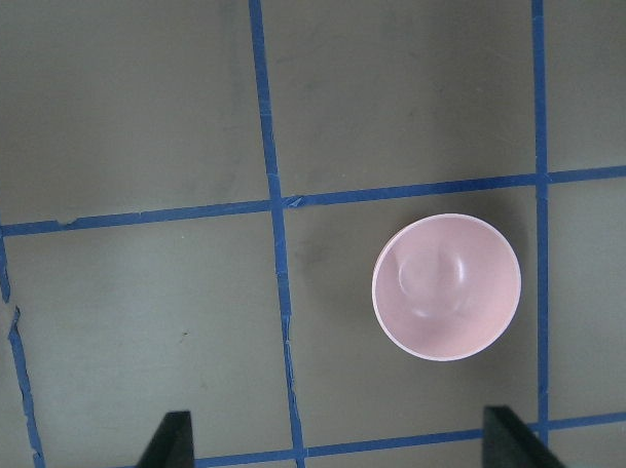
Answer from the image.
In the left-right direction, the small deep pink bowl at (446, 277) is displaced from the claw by 11.8 cm to the right.
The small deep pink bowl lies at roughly 43.1 cm from the camera.
